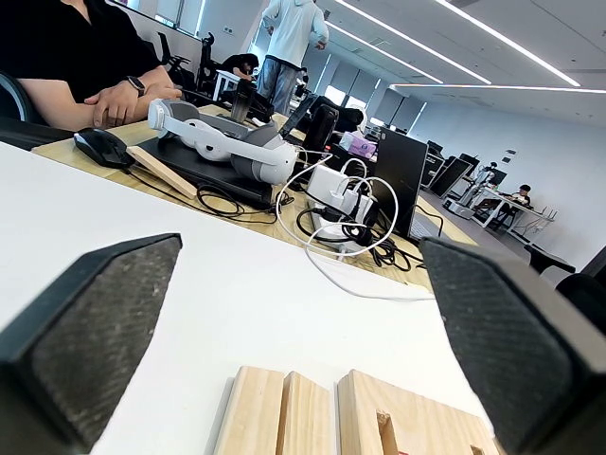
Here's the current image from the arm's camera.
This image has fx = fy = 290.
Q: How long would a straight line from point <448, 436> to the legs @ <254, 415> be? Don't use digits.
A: one hundred sixty-seven millimetres
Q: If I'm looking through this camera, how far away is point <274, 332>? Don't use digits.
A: three hundred one millimetres
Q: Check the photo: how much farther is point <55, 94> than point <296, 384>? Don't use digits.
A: three hundred ninety-five millimetres
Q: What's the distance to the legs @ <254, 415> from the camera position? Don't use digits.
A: two hundred four millimetres
